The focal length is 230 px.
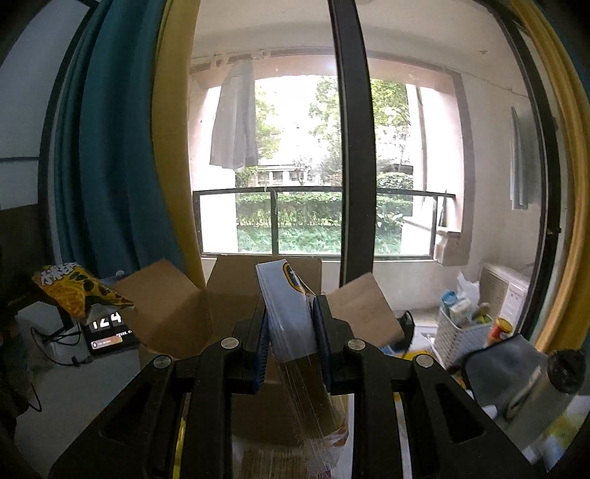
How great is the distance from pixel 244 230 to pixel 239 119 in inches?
40.08

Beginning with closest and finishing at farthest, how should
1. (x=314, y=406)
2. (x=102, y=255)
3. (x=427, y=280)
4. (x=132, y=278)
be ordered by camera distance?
(x=314, y=406), (x=132, y=278), (x=102, y=255), (x=427, y=280)

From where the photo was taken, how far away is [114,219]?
43.9 cm

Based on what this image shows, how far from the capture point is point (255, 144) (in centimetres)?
111.1

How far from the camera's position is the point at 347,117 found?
446 millimetres

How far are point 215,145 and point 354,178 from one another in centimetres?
111.9

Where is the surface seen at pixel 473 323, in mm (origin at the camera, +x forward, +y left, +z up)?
(309, -345, -153)

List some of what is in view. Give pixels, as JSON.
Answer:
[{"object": "yellow bag", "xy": [77, 287]}, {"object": "dark flask", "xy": [545, 402]}]

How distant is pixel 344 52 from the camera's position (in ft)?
1.327

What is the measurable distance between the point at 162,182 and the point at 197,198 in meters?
1.655

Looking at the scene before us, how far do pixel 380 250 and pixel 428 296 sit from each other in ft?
2.177

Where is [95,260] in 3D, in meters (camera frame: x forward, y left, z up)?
(0.476, 0.564, -0.052)

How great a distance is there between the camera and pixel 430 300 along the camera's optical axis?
5.991 ft

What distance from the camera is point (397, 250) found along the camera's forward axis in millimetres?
1931

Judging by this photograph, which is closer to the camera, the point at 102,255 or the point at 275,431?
the point at 275,431

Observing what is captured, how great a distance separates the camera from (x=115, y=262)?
46.1 centimetres

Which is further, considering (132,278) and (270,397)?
(132,278)

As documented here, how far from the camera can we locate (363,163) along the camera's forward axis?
46.4cm
